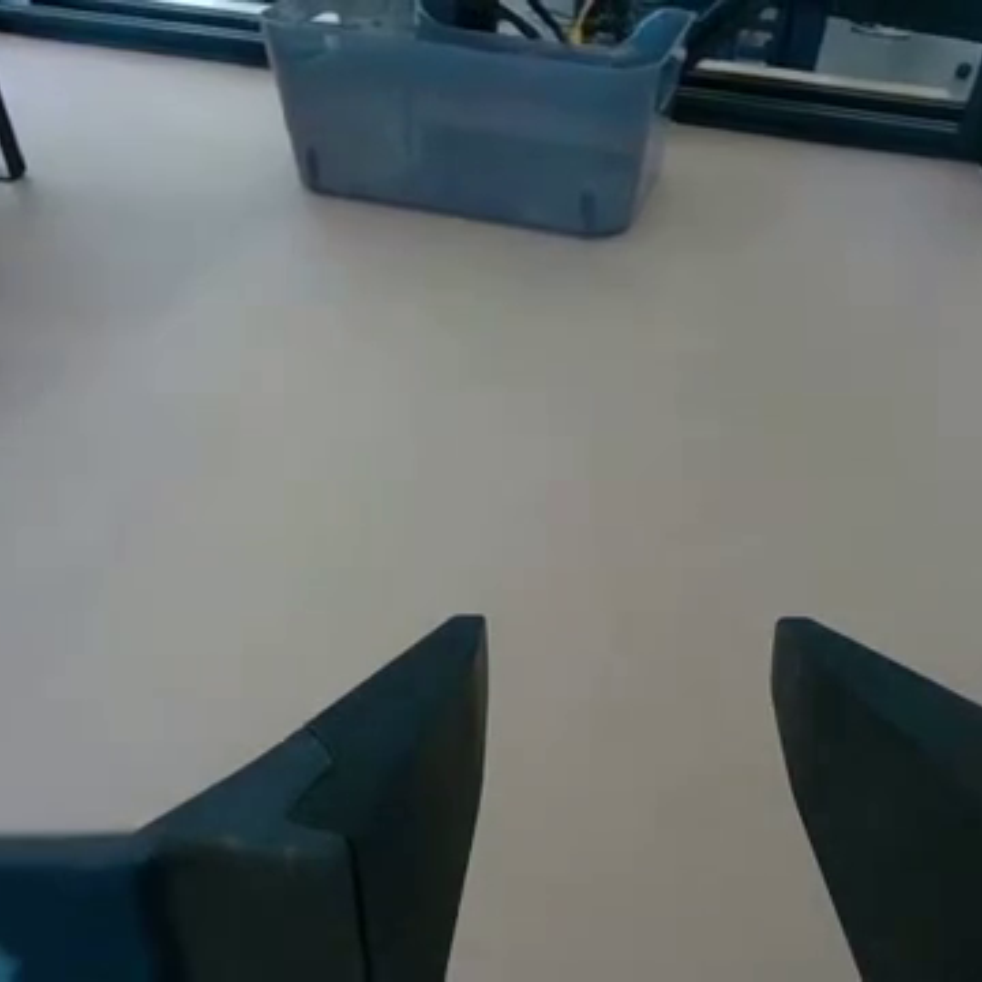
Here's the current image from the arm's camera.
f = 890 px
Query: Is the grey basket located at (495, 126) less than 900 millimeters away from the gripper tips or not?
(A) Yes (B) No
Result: (A) Yes
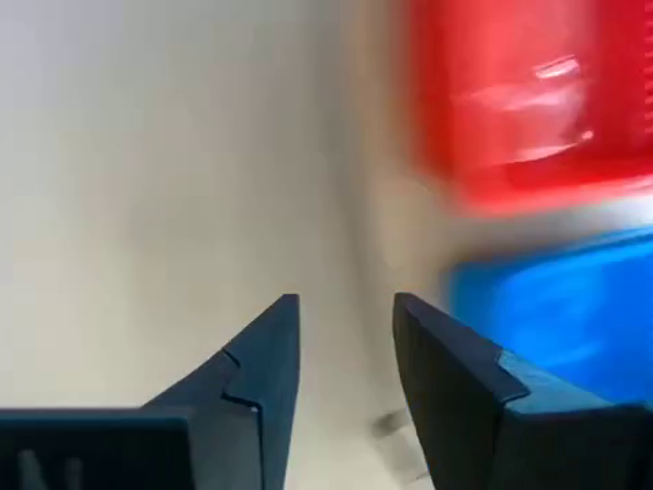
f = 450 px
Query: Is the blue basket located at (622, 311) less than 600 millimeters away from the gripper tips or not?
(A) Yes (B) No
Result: (A) Yes
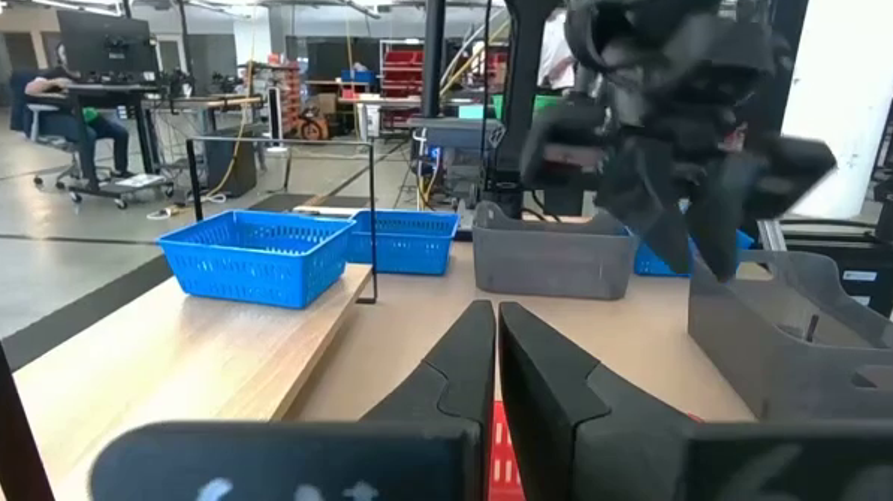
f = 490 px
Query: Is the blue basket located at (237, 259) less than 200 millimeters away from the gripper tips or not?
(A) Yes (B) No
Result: (B) No
